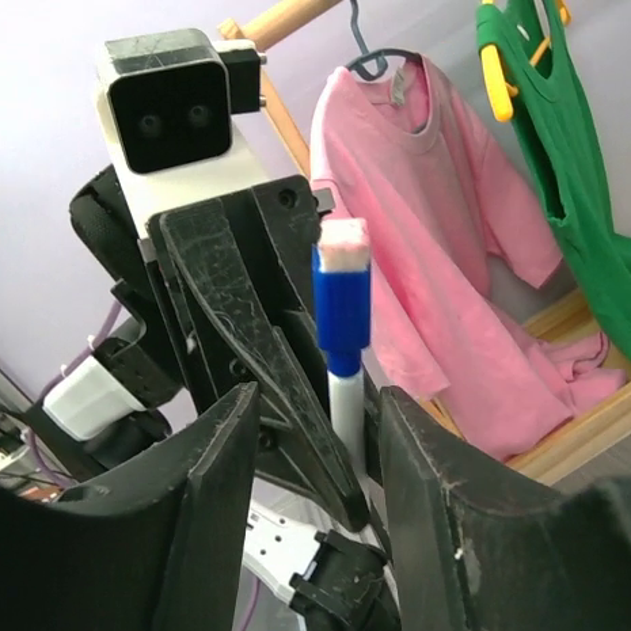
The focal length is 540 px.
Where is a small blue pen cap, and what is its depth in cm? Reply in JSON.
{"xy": [342, 292], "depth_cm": 11.5}
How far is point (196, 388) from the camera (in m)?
0.21
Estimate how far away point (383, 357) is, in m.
0.46
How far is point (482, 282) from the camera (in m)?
0.69
